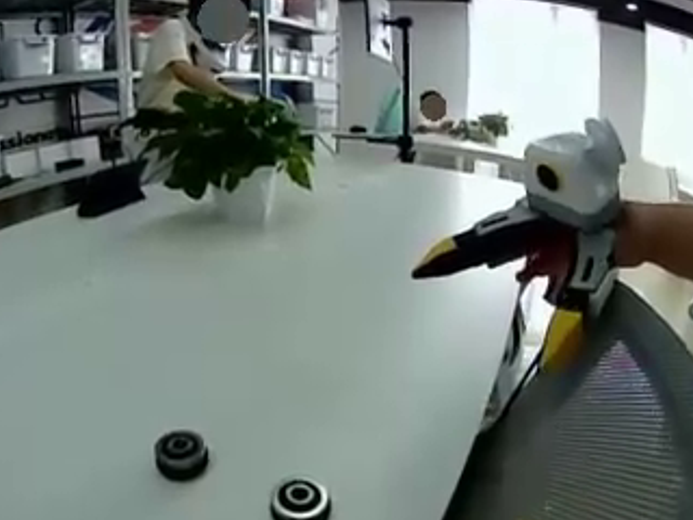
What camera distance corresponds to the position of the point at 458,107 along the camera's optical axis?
16.938 feet

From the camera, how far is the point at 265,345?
51.5 cm

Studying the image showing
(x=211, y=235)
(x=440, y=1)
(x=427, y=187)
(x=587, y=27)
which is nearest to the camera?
(x=211, y=235)

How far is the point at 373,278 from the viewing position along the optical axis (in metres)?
0.73

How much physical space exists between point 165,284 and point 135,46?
2.33 meters

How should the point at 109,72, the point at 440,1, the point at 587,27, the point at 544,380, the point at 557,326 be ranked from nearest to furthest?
the point at 557,326, the point at 544,380, the point at 109,72, the point at 587,27, the point at 440,1

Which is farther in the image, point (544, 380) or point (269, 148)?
point (269, 148)

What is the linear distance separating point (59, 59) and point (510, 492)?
2.59 meters

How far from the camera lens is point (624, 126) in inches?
173.88

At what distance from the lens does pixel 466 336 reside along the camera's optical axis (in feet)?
1.87

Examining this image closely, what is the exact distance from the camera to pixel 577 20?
14.153 ft

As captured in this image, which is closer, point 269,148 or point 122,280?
point 122,280

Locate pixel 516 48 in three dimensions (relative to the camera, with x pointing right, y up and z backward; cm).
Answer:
(204.9, 247.9, -470.6)

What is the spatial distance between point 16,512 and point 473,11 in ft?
19.16

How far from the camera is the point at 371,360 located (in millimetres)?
502

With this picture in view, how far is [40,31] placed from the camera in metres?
2.18

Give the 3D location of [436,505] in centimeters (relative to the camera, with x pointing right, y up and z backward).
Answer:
(7.7, -18.5, -31.5)

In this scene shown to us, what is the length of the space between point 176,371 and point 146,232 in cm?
55.2

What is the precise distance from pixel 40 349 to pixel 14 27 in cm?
271.8

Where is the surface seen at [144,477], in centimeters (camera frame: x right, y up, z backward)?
(-15.7, -17.1, -30.8)

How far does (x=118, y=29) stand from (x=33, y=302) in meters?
2.24

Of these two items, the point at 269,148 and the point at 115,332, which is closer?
the point at 115,332

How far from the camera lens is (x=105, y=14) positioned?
2.51 metres
